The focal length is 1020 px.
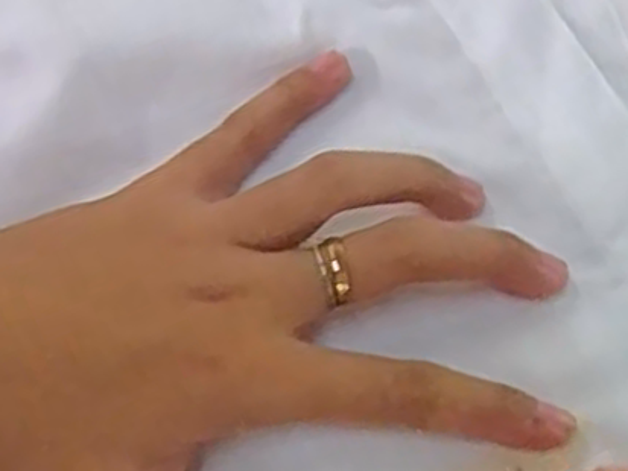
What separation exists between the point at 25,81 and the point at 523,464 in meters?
0.158

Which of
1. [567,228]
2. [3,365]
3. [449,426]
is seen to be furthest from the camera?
[567,228]

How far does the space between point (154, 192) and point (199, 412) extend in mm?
58

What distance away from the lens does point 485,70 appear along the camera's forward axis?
278 mm

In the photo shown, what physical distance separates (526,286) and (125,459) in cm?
10.7

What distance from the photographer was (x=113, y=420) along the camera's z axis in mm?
222

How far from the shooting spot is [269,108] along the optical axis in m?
0.271

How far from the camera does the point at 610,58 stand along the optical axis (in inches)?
10.94

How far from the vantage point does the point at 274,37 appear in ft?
0.923

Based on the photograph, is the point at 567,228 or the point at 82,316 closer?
the point at 82,316

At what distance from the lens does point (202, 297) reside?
0.236 meters

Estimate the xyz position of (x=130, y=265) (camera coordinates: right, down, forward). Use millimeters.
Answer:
(-42, 7, 236)

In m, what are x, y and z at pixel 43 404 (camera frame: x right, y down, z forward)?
(-0.057, 0.036, 0.219)

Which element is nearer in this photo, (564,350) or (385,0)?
(564,350)

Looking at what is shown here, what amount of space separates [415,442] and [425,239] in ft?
0.168

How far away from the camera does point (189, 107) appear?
277mm

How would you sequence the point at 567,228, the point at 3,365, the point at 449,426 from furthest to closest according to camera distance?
the point at 567,228, the point at 449,426, the point at 3,365

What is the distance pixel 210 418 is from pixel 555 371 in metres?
0.089

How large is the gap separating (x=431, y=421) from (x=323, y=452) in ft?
0.094

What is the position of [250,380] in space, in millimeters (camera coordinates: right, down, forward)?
(-14, 33, 232)

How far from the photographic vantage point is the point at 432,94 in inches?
10.98

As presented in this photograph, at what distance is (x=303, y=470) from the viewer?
24.7cm
